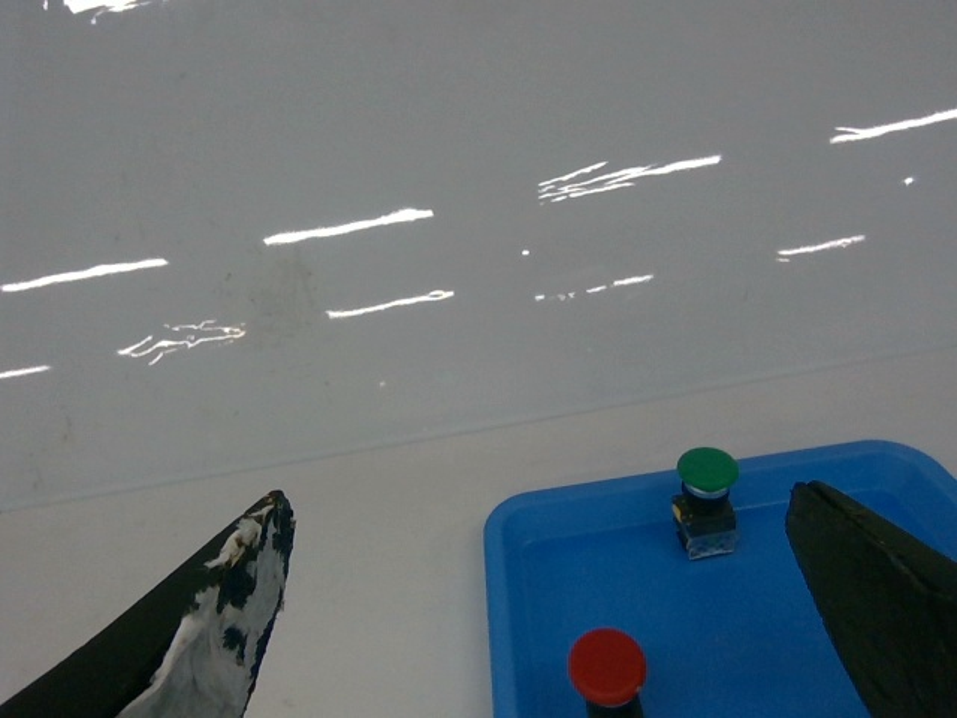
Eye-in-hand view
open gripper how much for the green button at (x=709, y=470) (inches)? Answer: 1.5
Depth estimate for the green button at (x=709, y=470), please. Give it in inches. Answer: 15.3
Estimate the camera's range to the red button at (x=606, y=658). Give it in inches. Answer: 11.7
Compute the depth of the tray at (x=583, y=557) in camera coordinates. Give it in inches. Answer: 17.2
